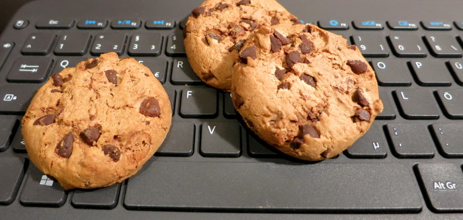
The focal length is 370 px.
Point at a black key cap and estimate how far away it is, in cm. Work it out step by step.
Position in the image: (274, 191)
Edges: (129, 186), (417, 189)
Size in pixels = √((417 − 129)² + (189 − 186)²) = 288 px
Real size ≈ 11.3 cm
Distance from the camera = focal length × real size ÷ size in pixels = 370 × 11.3 ÷ 288 = 14.5 cm
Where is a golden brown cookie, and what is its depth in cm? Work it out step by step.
Position in the image: (304, 90)
Edges: (239, 55), (370, 125)
Size in pixels = √((370 − 239)² + (125 − 55)²) = 149 px
Real size ≈ 6.0 cm
Distance from the camera = focal length × real size ÷ size in pixels = 370 × 6.0 ÷ 149 = 14.9 cm
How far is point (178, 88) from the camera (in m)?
0.17
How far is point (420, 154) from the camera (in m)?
0.15
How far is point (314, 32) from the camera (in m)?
0.16
